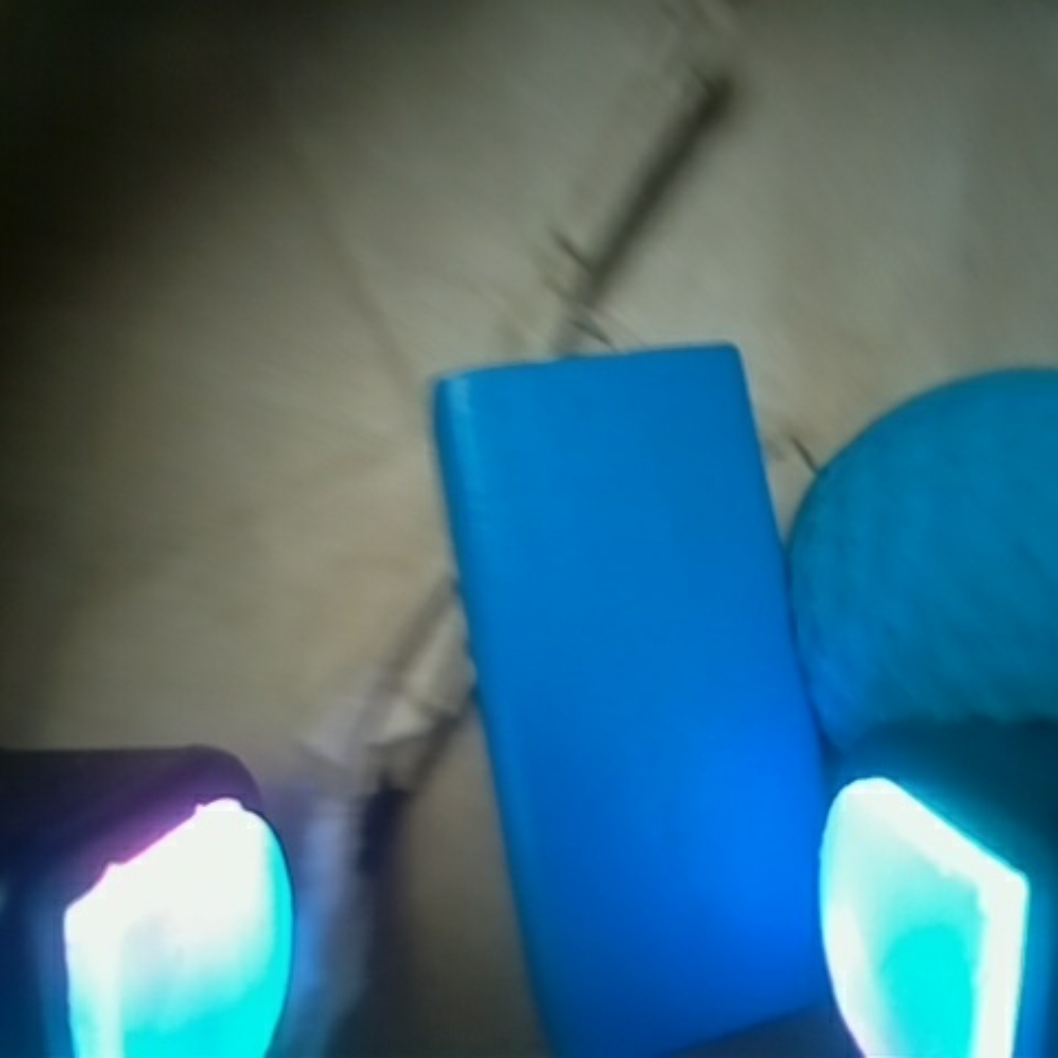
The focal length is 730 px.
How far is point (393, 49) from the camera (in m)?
0.087
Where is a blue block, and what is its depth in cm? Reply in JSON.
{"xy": [613, 523], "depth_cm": 6.4}
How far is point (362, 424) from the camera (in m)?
0.083
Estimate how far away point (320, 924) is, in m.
0.077
